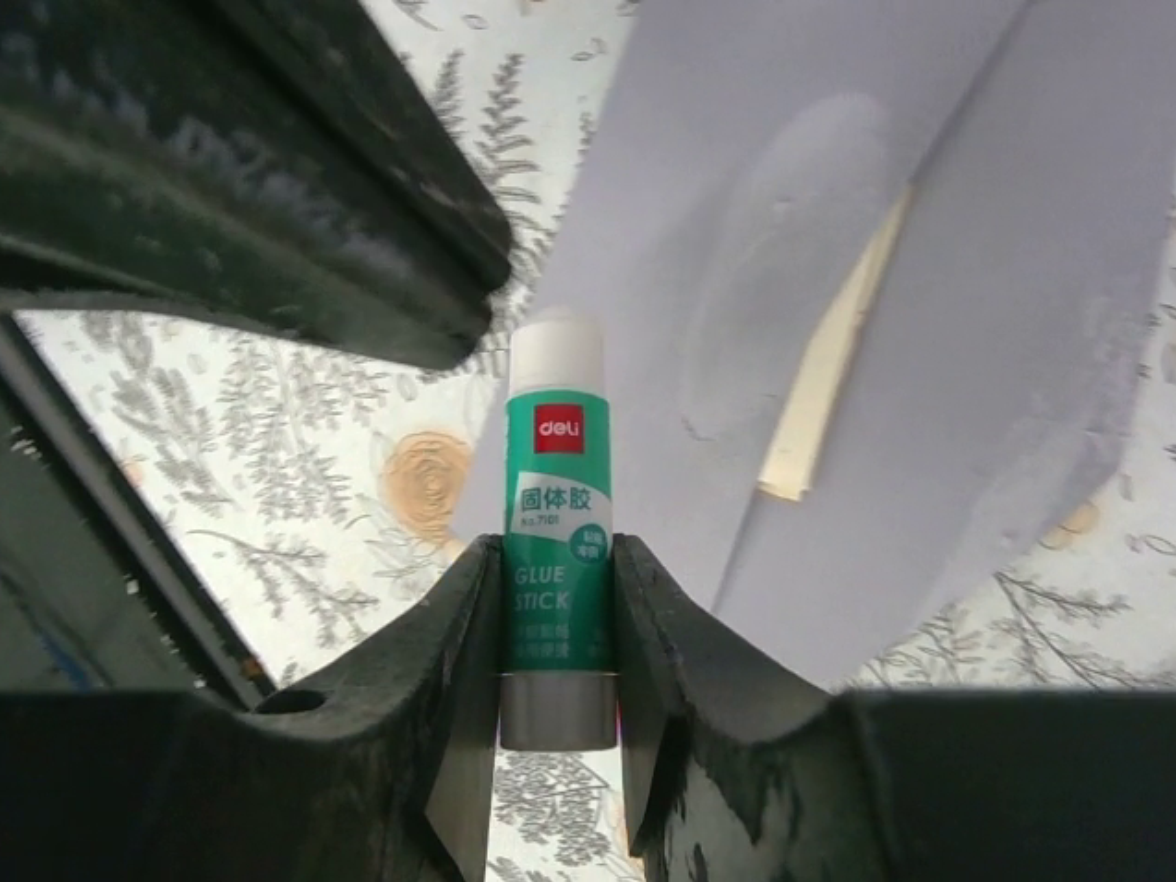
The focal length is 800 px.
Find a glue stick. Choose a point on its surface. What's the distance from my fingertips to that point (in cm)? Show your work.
Where the fingertips would meet: at (558, 550), depth ≈ 14.9 cm
Glue stick: at (558, 659), depth ≈ 12.6 cm
Ahead = object depth - fingertip depth = 12.6 - 14.9 = -2.3 cm
Right of the fingertips ≈ 0.0 cm
Down from the fingertips ≈ 1.5 cm
Distance = √(ahead² + right² + down²) = √((-2.3)² + 0.0² + 1.5²) = 2.7 cm
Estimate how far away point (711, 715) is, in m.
0.07
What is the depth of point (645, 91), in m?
0.23
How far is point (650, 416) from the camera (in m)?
0.25
